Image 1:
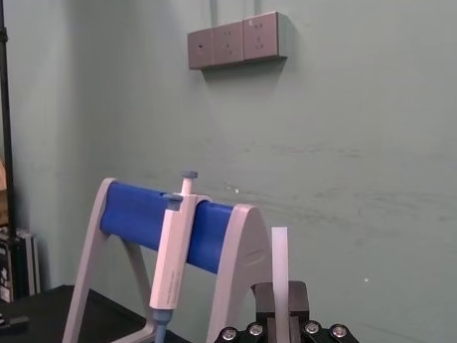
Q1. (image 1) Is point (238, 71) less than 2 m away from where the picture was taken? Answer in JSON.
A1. {"value": true}

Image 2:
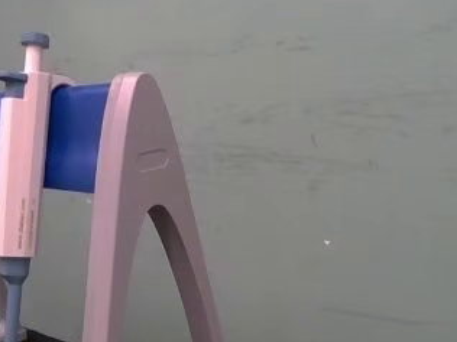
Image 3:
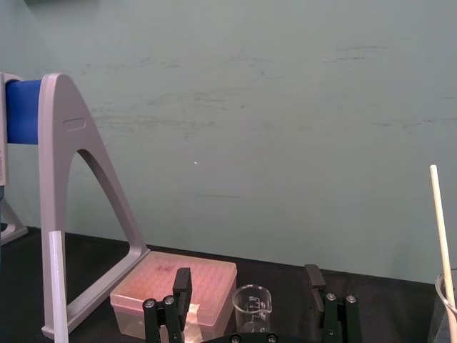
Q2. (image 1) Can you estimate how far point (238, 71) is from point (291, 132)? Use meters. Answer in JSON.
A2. {"value_m": 0.200}

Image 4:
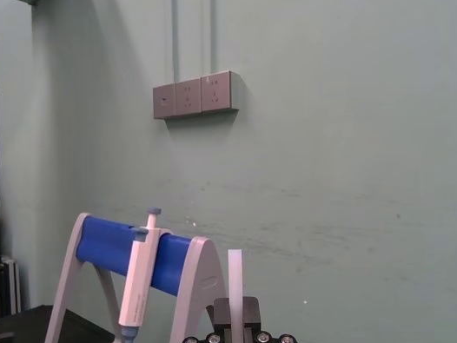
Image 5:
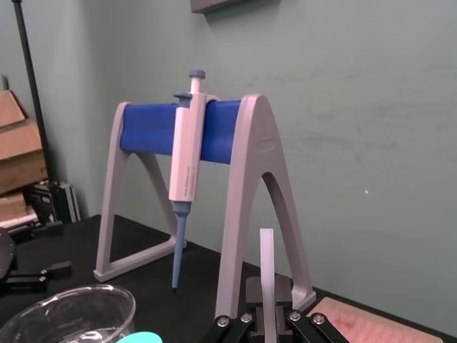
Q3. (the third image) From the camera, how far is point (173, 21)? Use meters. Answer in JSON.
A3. {"value_m": 0.608}

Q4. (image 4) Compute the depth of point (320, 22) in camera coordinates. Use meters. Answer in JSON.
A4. {"value_m": 0.705}

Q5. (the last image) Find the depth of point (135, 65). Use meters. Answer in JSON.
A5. {"value_m": 1.132}

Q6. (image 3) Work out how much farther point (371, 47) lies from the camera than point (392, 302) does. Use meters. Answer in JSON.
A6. {"value_m": 0.191}

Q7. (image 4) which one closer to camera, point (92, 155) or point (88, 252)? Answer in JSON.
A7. {"value": "point (88, 252)"}

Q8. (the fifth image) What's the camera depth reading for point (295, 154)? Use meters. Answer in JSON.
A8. {"value_m": 0.775}

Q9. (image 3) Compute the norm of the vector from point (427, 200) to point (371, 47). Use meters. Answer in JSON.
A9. {"value_m": 0.328}

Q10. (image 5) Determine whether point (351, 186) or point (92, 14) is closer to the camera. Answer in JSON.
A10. {"value": "point (351, 186)"}

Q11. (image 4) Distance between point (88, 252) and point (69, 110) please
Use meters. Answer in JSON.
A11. {"value_m": 0.905}

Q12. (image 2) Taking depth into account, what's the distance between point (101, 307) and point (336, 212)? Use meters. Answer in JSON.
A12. {"value_m": 0.430}

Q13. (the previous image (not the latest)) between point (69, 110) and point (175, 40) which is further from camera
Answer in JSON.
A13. {"value": "point (69, 110)"}

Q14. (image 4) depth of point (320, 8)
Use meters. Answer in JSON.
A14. {"value_m": 0.705}

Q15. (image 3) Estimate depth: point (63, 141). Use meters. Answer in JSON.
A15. {"value_m": 0.291}

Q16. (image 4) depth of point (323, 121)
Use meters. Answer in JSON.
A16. {"value_m": 0.703}

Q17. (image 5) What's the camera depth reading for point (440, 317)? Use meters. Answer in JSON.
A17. {"value_m": 0.628}

